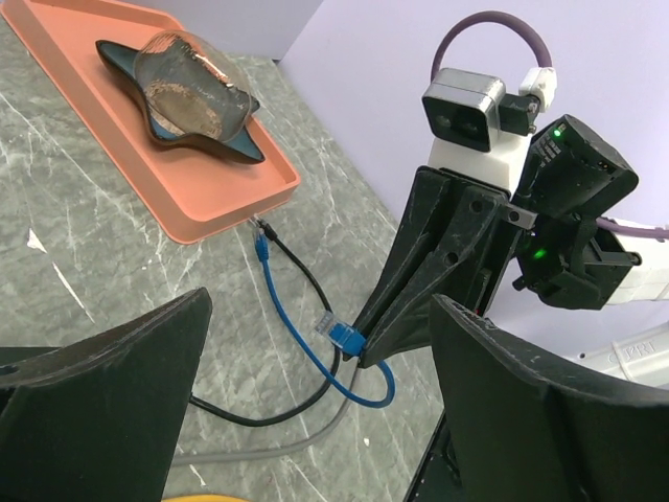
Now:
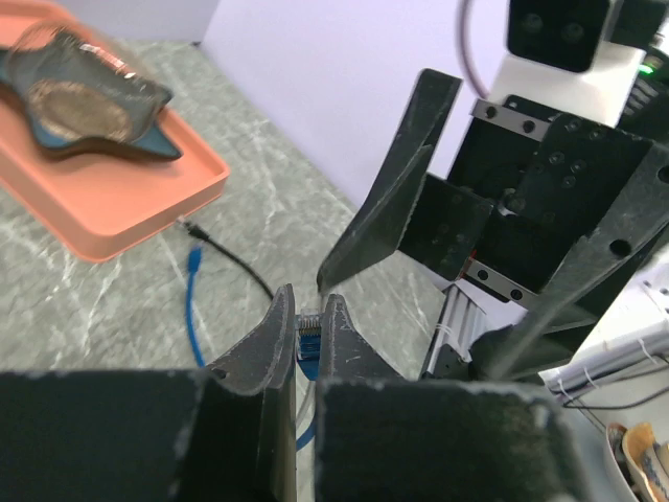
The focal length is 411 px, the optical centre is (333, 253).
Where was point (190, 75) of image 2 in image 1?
[270, 89]
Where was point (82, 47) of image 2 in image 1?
[192, 56]
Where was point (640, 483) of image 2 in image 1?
out of view
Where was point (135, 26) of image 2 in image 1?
[229, 40]
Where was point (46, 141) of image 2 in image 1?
[159, 132]
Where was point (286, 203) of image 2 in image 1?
[343, 217]
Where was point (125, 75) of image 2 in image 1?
[227, 84]
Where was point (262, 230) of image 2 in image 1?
[321, 238]
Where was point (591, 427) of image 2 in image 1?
hidden
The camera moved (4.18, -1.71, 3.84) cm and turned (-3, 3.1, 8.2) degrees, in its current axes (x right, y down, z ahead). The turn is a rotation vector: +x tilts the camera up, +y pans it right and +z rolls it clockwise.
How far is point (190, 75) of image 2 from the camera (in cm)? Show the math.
Same point in image 1: (270, 89)
Lens distortion: small
With the camera's turn undone = (270, 89) rotated by (3, -3.1, -8.2) degrees = (220, 74)
Disparity in x = 220 - 190 = 30 px
Pixels from centre = 220 - 333 = -113 px
Depth = (focal length × move right - pixels from centre × move ahead) / disparity = (411 × 4.18 - (-113) × 3.84) / 30 = (1717.98 - (-433.92)) / 30 = 2151.9 / 30 = 71.7 cm
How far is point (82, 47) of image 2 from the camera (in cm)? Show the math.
Same point in image 1: (192, 56)
Lens distortion: small
With the camera's turn undone = (192, 56) rotated by (3, -3.1, -8.2) degrees = (133, 49)
Disparity in x = 133 - 82 = 51 px
Pixels from centre = 133 - 333 = -200 px
Depth = (focal length × move right - pixels from centre × move ahead) / disparity = (411 × 4.18 - (-200) × 3.84) / 51 = (1717.98 - (-768)) / 51 = 2485.98 / 51 = 48.7 cm
